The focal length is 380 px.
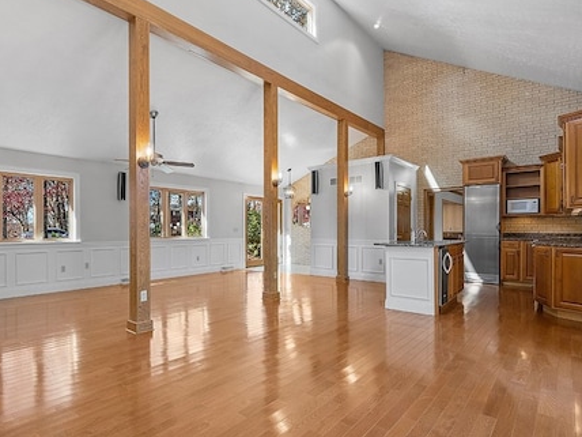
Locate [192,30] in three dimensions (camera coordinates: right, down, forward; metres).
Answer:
(-1.35, -2.52, 5.07)

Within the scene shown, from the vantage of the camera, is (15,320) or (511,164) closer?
(15,320)

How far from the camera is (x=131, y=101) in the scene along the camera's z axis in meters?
4.12

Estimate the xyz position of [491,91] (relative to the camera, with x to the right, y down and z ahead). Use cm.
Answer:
(428, -275, 918)

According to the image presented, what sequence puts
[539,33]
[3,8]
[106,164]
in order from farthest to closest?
[106,164] > [539,33] > [3,8]

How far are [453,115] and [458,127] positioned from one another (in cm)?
32

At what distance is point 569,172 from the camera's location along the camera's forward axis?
4977mm

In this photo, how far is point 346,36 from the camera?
361 inches

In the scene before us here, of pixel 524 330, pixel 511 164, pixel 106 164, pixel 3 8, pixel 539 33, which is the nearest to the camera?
pixel 3 8

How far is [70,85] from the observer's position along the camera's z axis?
5084 millimetres

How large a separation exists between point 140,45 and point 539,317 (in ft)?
19.8

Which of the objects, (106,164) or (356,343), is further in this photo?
(106,164)

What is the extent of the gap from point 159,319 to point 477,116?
820 cm

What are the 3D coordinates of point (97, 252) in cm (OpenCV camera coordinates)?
(-395, 69, 727)

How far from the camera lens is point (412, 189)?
9.99 metres

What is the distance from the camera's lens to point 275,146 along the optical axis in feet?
21.1

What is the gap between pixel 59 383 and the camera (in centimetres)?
266

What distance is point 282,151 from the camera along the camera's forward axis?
32.9 ft

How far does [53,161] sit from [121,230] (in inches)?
75.1

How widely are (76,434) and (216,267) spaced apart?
324 inches

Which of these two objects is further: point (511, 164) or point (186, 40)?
point (511, 164)

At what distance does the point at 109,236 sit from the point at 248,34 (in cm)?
472

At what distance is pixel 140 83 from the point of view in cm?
410
